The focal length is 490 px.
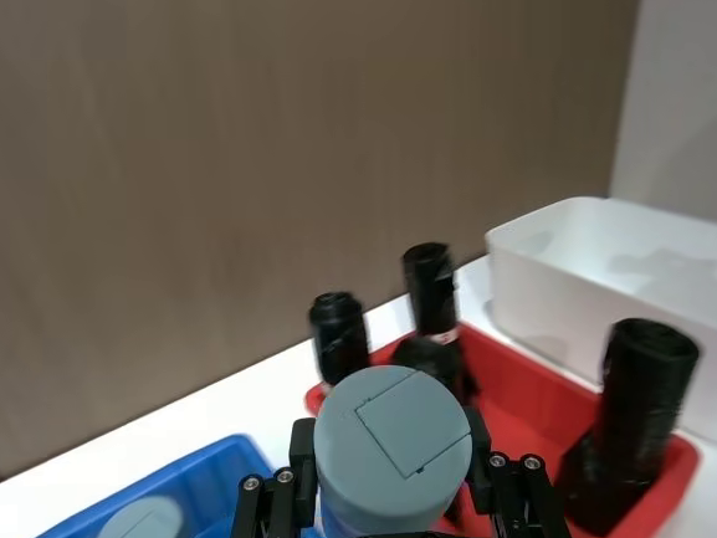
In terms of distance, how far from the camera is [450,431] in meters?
0.154

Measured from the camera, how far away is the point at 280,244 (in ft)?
1.735

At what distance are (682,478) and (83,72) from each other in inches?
20.11

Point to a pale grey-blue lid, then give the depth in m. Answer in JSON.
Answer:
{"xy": [390, 424], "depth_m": 0.156}

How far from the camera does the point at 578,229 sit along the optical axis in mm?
633

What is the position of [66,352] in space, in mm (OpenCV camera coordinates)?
(-254, 72, 426)

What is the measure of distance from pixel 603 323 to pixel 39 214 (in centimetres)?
48.8

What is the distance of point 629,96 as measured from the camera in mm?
824

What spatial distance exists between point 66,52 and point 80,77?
18 mm

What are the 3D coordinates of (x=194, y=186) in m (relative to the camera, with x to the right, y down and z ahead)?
(-0.151, -0.076, 0.454)

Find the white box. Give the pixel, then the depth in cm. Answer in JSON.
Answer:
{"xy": [588, 259], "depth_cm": 63.8}

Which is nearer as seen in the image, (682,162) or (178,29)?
(178,29)

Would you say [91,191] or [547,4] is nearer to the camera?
[91,191]

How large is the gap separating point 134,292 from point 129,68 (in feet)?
0.627

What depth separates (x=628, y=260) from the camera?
602 millimetres

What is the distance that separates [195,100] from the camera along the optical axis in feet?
1.414

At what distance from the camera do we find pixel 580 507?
343 mm

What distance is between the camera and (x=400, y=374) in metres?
0.165

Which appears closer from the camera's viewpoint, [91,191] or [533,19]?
[91,191]
